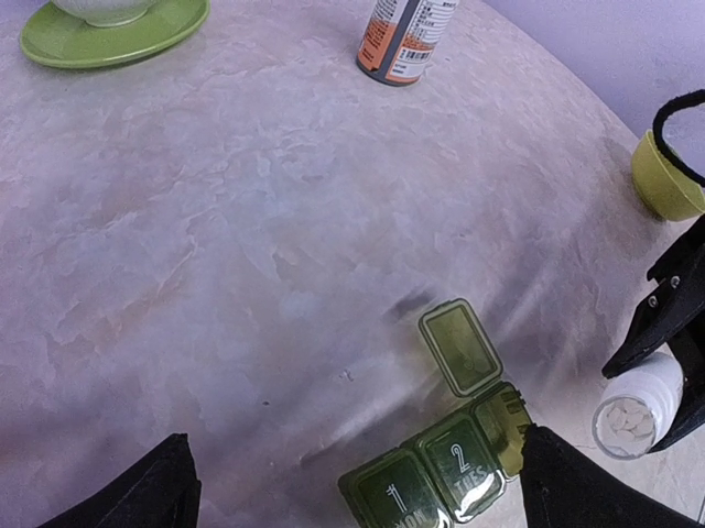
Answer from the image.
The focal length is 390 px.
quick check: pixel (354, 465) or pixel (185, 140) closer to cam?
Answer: pixel (354, 465)
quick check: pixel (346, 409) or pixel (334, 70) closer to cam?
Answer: pixel (346, 409)
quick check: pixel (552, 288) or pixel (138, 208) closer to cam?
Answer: pixel (138, 208)
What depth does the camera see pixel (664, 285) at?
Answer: ~153 millimetres
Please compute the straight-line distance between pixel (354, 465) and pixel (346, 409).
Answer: ~24 millimetres
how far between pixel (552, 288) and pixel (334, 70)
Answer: ~215 millimetres
